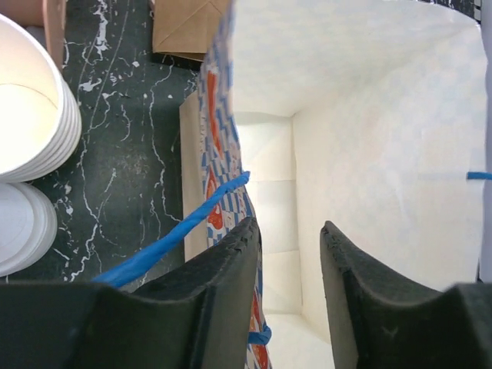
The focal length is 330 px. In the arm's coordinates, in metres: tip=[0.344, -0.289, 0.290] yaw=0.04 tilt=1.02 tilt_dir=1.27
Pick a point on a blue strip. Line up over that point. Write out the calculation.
Blue strip: at (474, 174)
Where the gripper would land: (183, 215)
Error right in the image ≈ 0.136 m
Error up in the image ≈ 0.030 m
Image right, in the arm's axes = (cos(yaw), sin(yaw)) = (cos(0.04), sin(0.04)) = (0.999, 0.040)
Image up, in the arm's axes = (-sin(yaw), cos(yaw)) = (-0.040, 0.999)
Move = error right × image right + error up × image up = 0.136 × (0.999, 0.040) + 0.030 × (-0.040, 0.999) = (0.135, 0.035) m
New position = tip + move = (0.344, -0.289) + (0.135, 0.035) = (0.479, -0.254) m
Length of the move = √(0.135² + 0.035²) = 0.139 m
Lined up already (within 0.02 m)? 0.139 ≥ 0.02, so no
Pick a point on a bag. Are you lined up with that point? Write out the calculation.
Bag: at (343, 82)
Where the gripper would land: (183, 215)
Error right in the image ≈ 0.120 m
Error up in the image ≈ 0.127 m
Image right, in the arm's axes = (cos(yaw), sin(yaw)) = (cos(0.04), sin(0.04)) = (0.999, 0.040)
Image up, in the arm's axes = (-sin(yaw), cos(yaw)) = (-0.040, 0.999)
Move = error right × image right + error up × image up = 0.120 × (0.999, 0.040) + 0.127 × (-0.040, 0.999) = (0.115, 0.132) m
New position = tip + move = (0.344, -0.289) + (0.115, 0.132) = (0.459, -0.157) m
Length of the move = √(0.115² + 0.132²) = 0.175 m
Lined up (within 0.02 m)? 0.175 ≥ 0.02, so no
